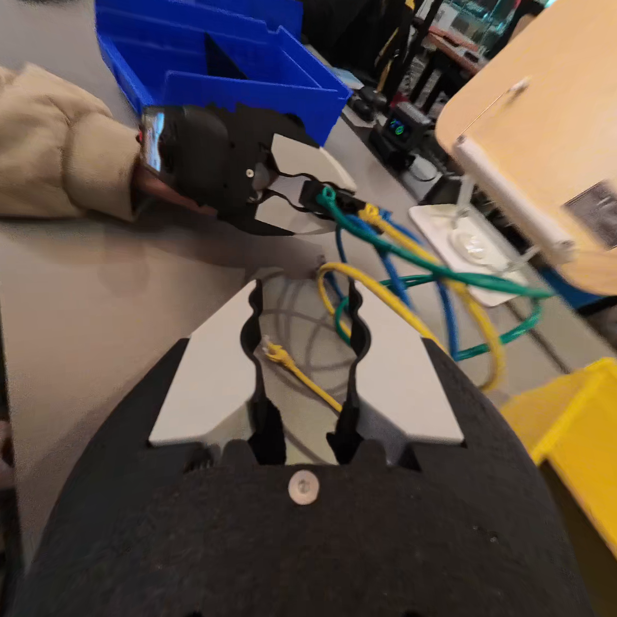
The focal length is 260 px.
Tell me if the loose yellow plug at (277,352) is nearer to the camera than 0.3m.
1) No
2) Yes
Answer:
2)
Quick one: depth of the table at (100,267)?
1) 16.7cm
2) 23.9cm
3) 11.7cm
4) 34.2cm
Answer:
2)
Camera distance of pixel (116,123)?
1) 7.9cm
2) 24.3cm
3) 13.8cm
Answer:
2)
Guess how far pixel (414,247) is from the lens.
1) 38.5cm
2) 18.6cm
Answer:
2)
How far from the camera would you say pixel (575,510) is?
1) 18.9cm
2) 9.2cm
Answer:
1)
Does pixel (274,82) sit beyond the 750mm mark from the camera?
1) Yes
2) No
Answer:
2)
